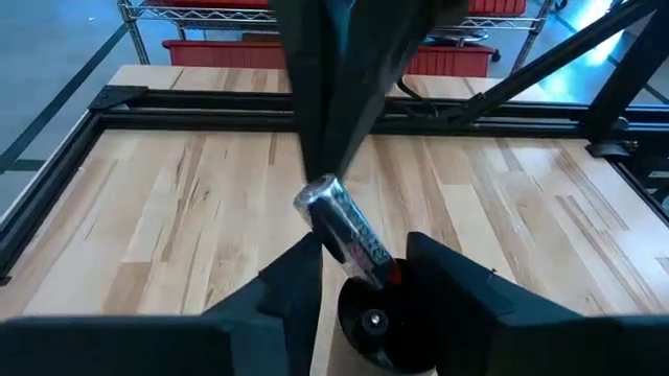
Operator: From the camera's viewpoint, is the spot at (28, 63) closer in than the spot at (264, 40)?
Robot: No.
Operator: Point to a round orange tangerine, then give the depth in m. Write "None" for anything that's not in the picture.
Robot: None
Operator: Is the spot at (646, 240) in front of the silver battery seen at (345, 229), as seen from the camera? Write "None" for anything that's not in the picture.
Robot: No.
